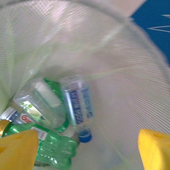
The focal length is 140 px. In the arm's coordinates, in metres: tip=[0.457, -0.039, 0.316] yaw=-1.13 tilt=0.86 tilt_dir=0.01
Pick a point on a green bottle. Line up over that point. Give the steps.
Green bottle: pixel (55, 150)
Where the gripper would land: (42, 132)
Error right in the picture ≈ 0.026 m
Error up in the picture ≈ -0.033 m
Picture right, in the arm's axes = (cos(yaw), sin(yaw)) = (cos(-1.13), sin(-1.13)) = (0.427, -0.904)
Picture up, in the arm's axes = (-sin(yaw), cos(yaw)) = (0.904, 0.427)
Move = error right × picture right + error up × picture up = 0.026 × (0.427, -0.904) + (-0.033) × (0.904, 0.427) = (-0.019, -0.038) m
Target = tip + move = (0.457, -0.039) + (-0.019, -0.038) = (0.438, -0.077) m
Length of the move = √((-0.019)² + (-0.038)²) = 0.042 m
Lined up already (within 0.02 m)? 0.042 ≥ 0.02, so no
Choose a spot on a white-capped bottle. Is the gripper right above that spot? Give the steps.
White-capped bottle: pixel (39, 106)
Where the gripper would land: (42, 132)
Error right in the picture ≈ -0.009 m
Error up in the picture ≈ 0.049 m
Picture right, in the arm's axes = (cos(yaw), sin(yaw)) = (cos(-1.13), sin(-1.13)) = (0.427, -0.904)
Picture up, in the arm's axes = (-sin(yaw), cos(yaw)) = (0.904, 0.427)
Move = error right × picture right + error up × picture up = -0.009 × (0.427, -0.904) + 0.049 × (0.904, 0.427) = (0.040, 0.029) m
Target = tip + move = (0.457, -0.039) + (0.040, 0.029) = (0.497, -0.010) m
Length of the move = √(0.040² + 0.029²) = 0.049 m
Lined up (within 0.02 m)? 0.049 ≥ 0.02, so no
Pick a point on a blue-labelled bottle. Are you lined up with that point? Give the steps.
Blue-labelled bottle: pixel (78, 101)
Where the gripper would land: (42, 132)
Error right in the picture ≈ 0.064 m
Error up in the picture ≈ 0.061 m
Picture right, in the arm's axes = (cos(yaw), sin(yaw)) = (cos(-1.13), sin(-1.13)) = (0.427, -0.904)
Picture up, in the arm's axes = (-sin(yaw), cos(yaw)) = (0.904, 0.427)
Move = error right × picture right + error up × picture up = 0.064 × (0.427, -0.904) + 0.061 × (0.904, 0.427) = (0.082, -0.032) m
Target = tip + move = (0.457, -0.039) + (0.082, -0.032) = (0.539, -0.071) m
Length of the move = √(0.082² + (-0.032)²) = 0.088 m
Lined up (within 0.02 m)? 0.088 ≥ 0.02, so no
